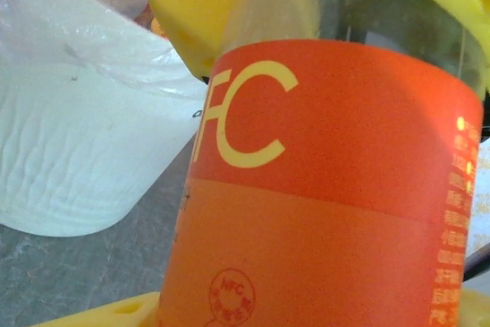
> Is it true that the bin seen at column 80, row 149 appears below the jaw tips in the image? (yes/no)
No.
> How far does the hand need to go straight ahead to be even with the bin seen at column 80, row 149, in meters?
The bin seen at column 80, row 149 is 0.20 m ahead.
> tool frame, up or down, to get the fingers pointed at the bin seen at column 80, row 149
It's down.
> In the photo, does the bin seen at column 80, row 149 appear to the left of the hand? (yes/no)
yes
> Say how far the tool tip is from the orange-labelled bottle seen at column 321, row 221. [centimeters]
roughly 5 cm
